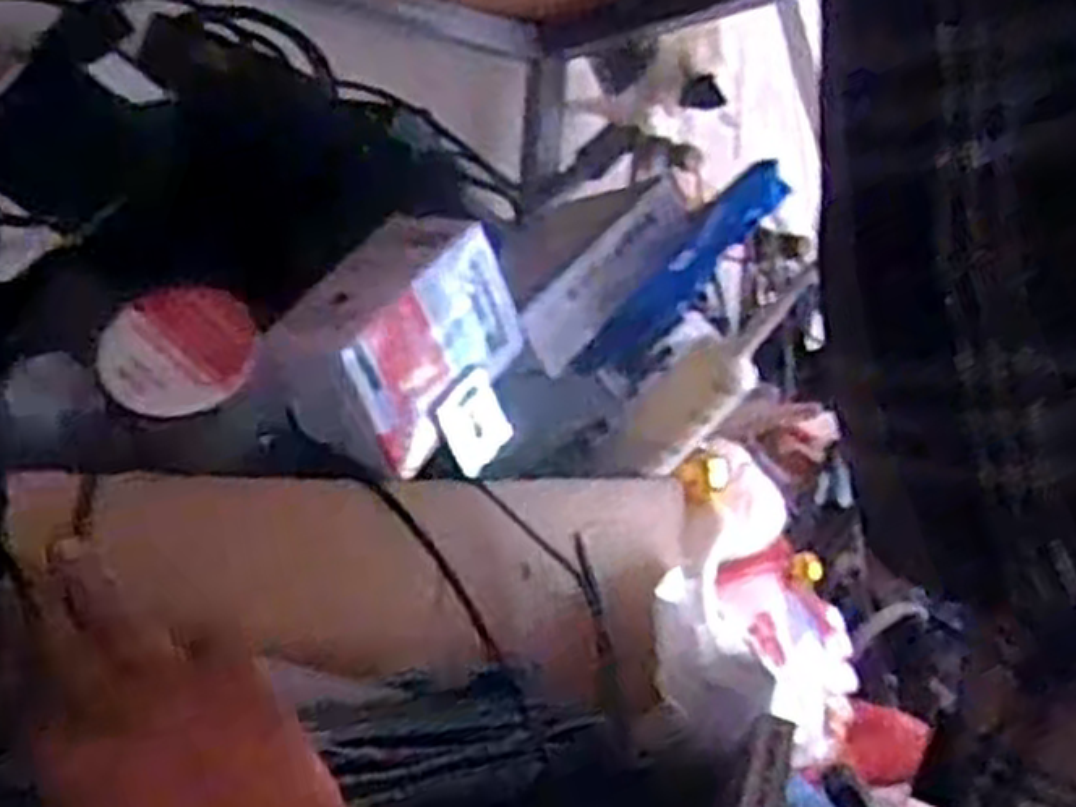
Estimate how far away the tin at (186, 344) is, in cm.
55.3
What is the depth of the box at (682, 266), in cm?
73.7
